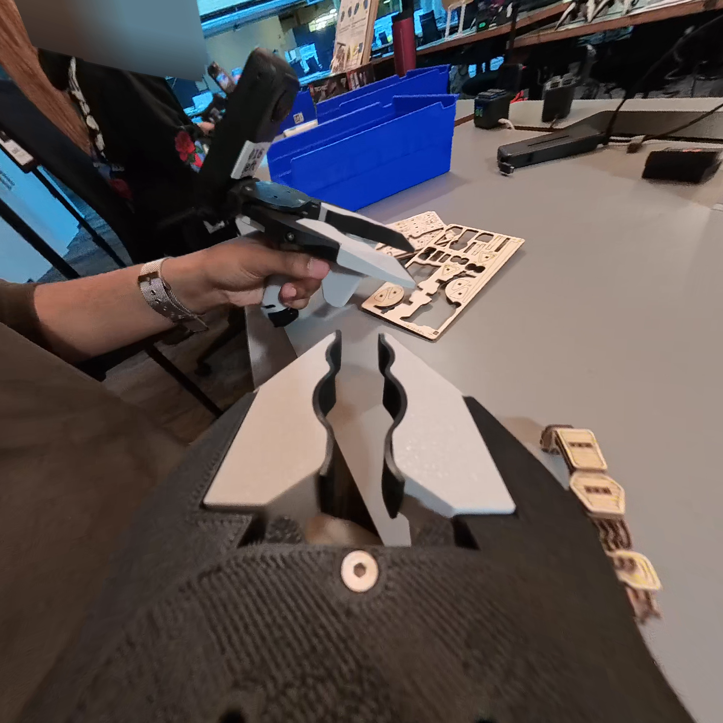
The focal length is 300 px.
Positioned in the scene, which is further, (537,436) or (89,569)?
(537,436)

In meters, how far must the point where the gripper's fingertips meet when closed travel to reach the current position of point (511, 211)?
0.354

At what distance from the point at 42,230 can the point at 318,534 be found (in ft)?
17.506

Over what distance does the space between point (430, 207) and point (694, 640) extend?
1.575 ft

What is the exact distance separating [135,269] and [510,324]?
13.16 inches

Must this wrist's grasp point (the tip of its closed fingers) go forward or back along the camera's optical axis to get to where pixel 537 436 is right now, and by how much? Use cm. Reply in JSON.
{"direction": "forward", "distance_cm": 3.6}

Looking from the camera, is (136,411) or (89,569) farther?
(136,411)

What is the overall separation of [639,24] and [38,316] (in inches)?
85.45

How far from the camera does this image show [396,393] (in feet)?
0.328

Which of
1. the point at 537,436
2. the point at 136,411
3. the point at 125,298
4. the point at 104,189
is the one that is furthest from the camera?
the point at 104,189

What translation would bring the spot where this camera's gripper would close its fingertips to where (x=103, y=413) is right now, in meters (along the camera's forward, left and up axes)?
(0.064, 0.184, -0.052)

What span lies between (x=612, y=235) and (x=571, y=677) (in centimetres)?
38.8

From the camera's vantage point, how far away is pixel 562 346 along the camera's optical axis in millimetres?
230

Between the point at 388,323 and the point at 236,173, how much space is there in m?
0.175

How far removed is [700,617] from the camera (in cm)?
12.3

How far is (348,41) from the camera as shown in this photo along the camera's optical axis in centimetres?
101.1

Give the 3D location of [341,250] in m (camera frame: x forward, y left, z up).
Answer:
(0.226, 0.015, 0.083)

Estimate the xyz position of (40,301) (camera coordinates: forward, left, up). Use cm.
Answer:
(26.7, 28.3, 5.3)

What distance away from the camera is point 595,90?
60.78 inches

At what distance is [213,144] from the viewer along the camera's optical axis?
222 mm

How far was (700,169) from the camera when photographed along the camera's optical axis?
0.324 meters

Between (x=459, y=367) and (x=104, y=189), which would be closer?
(x=459, y=367)

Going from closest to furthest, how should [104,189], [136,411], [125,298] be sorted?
[136,411], [125,298], [104,189]

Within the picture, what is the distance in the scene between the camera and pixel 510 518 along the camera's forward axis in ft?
0.203

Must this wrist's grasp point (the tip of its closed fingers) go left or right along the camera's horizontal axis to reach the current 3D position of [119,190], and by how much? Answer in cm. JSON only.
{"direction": "left", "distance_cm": 70.0}

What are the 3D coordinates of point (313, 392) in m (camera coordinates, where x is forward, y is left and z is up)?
(0.094, 0.015, -0.010)

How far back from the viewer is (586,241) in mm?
311
